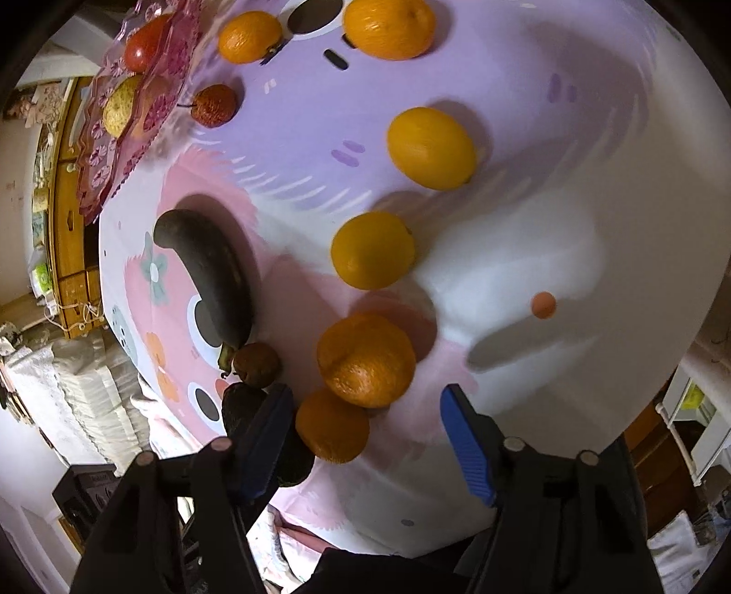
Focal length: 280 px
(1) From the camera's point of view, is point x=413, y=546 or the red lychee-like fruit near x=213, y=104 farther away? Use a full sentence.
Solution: Out of the red lychee-like fruit near x=213, y=104 and point x=413, y=546, the one further from the camera is point x=413, y=546.
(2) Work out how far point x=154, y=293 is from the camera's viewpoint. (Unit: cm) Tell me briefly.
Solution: Point x=154, y=293 sits 24.2 centimetres from the camera.
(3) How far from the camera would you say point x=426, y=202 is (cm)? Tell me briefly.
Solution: The z-distance from the camera to point x=426, y=202 is 11.9 centimetres.
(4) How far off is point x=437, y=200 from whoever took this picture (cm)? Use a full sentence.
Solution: The estimated depth of point x=437, y=200 from the camera is 11.7 centimetres.
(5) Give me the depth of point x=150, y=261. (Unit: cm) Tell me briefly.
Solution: The camera is separated from point x=150, y=261 by 23.0 centimetres.
